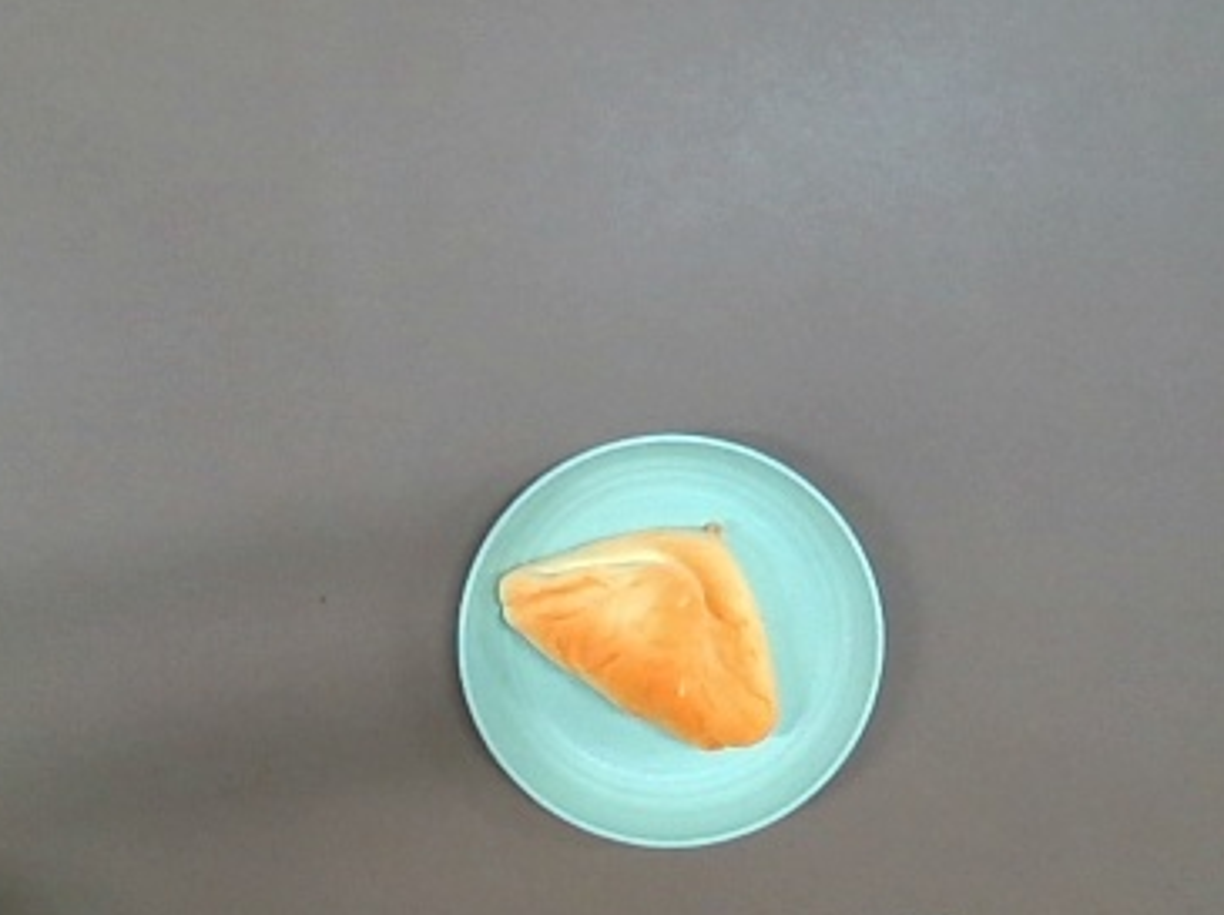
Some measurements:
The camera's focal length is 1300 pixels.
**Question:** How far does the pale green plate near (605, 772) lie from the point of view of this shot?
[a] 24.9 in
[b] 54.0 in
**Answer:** [a]

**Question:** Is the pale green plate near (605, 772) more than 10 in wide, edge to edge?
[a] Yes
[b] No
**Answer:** [b]

